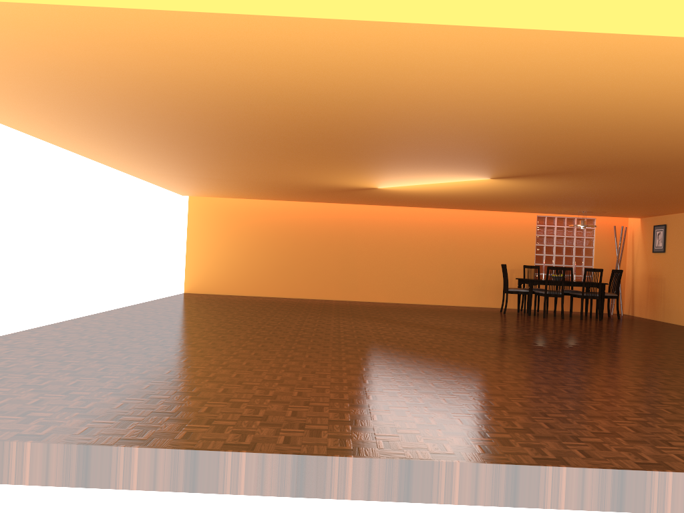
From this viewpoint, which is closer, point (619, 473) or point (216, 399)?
point (619, 473)

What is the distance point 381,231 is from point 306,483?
337 inches

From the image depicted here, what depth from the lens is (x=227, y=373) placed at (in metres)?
3.80

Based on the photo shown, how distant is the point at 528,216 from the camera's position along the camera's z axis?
10755mm

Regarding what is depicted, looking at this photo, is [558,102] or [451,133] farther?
[451,133]

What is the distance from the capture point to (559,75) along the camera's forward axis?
2878mm

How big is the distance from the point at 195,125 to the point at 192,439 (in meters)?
2.70

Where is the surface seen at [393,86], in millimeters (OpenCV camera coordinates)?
(279, -915, 3190)

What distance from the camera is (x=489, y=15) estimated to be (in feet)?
7.64

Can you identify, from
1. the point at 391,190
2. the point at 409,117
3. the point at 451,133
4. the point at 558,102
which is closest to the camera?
the point at 558,102

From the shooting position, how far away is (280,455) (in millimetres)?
2320

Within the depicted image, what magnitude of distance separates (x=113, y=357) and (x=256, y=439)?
211 centimetres

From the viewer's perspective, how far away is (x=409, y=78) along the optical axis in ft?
9.96

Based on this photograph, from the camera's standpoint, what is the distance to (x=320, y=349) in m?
4.96

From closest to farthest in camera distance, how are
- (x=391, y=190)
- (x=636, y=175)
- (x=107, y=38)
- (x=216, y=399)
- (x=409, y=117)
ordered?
(x=107, y=38), (x=216, y=399), (x=409, y=117), (x=636, y=175), (x=391, y=190)

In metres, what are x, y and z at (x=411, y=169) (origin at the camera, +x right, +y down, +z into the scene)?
(0.71, -0.89, 6.05)

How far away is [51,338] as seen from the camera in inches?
192

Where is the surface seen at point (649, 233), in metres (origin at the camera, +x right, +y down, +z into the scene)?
(5.20, -0.39, 10.01)

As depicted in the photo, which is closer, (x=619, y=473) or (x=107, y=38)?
(x=619, y=473)

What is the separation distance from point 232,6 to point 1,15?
100cm

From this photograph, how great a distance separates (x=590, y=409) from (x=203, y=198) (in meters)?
8.57

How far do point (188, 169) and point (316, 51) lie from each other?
454 cm

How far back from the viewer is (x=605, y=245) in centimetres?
1076
